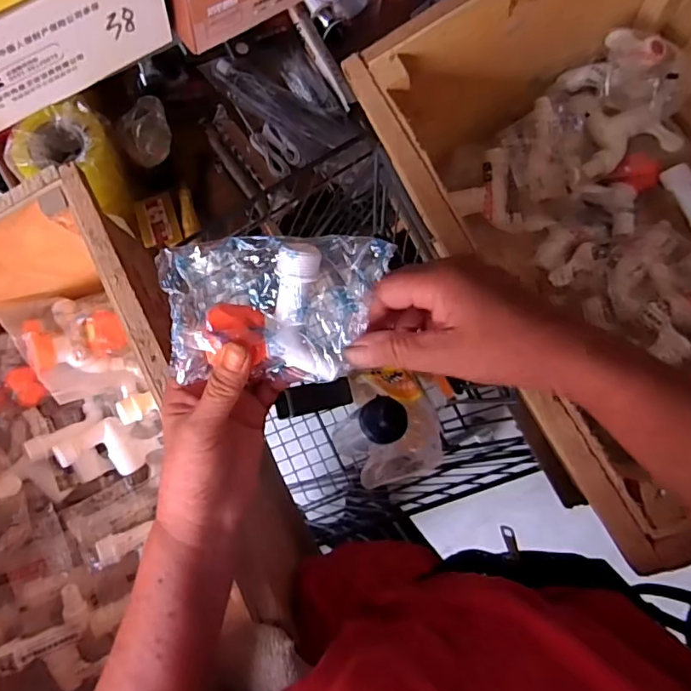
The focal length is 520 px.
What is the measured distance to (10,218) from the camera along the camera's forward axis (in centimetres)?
39.0

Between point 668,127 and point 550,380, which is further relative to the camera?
point 668,127

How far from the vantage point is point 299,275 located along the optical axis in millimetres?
302

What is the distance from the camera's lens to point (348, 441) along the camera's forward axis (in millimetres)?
964

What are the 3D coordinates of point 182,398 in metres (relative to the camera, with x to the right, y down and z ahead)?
(-0.106, 0.032, 0.324)

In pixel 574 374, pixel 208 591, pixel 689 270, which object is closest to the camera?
pixel 574 374

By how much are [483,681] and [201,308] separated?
0.239 meters

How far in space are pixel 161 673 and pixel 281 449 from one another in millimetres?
641

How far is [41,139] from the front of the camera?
2.282 ft

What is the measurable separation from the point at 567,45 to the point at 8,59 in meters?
0.497

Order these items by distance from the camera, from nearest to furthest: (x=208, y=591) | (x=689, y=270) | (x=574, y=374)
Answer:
(x=574, y=374)
(x=208, y=591)
(x=689, y=270)

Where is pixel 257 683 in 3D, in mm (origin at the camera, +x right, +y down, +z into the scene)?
(-58, 207, 336)

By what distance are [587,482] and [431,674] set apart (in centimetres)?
15.3

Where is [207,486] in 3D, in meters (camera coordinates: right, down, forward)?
(-0.085, 0.082, 0.310)

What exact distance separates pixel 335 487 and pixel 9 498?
54.6cm

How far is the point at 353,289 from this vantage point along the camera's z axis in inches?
12.46

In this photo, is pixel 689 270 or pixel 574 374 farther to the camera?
pixel 689 270

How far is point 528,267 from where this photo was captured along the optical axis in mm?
607

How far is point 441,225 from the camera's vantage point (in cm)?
39.3

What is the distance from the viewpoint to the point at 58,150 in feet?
2.322

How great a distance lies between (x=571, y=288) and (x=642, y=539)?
298 mm

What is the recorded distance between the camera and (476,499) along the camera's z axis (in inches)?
57.27

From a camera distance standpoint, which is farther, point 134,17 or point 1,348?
point 1,348
